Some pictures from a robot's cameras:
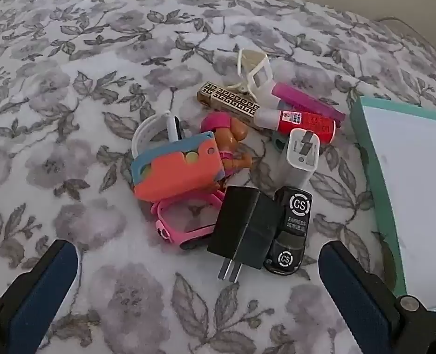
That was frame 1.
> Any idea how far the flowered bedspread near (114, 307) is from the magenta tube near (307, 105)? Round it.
0.26 metres
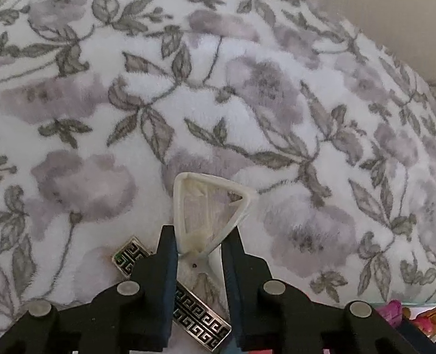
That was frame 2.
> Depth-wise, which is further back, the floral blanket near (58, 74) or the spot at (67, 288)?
The floral blanket near (58, 74)
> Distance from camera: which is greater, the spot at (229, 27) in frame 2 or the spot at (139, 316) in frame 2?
The spot at (229, 27) in frame 2
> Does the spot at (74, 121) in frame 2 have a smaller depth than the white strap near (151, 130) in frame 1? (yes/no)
Yes
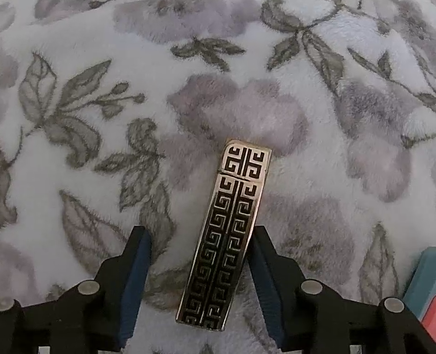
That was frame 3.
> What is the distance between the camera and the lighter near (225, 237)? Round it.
0.11 metres
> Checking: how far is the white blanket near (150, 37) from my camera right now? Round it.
0.14 metres
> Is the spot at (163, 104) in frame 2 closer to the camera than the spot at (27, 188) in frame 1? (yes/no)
Yes
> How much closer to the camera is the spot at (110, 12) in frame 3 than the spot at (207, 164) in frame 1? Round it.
0.08 metres
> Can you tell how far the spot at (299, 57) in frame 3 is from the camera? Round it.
0.14 metres
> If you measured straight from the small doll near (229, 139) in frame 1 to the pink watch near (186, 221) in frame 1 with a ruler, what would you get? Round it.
0.08 metres
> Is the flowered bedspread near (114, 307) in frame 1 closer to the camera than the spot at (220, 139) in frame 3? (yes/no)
No
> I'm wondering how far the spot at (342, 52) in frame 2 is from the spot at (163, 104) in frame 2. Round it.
0.22 metres
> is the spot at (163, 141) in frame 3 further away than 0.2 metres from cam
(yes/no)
No
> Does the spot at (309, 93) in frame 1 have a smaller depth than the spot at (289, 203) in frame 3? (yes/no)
No
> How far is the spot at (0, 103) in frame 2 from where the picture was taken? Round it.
0.15 metres
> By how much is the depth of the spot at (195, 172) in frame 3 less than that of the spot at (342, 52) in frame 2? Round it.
0.14 metres
